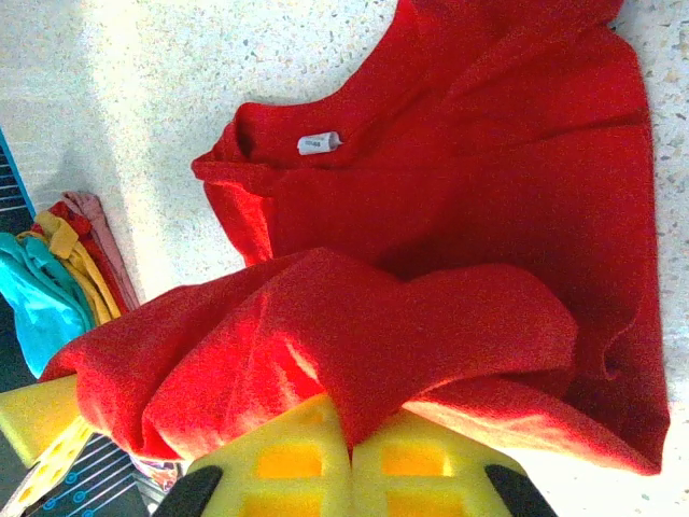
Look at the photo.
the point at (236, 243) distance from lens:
0.32 m.
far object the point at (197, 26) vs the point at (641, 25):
The point at (197, 26).
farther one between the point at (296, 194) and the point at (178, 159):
The point at (178, 159).
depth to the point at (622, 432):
0.18 m.
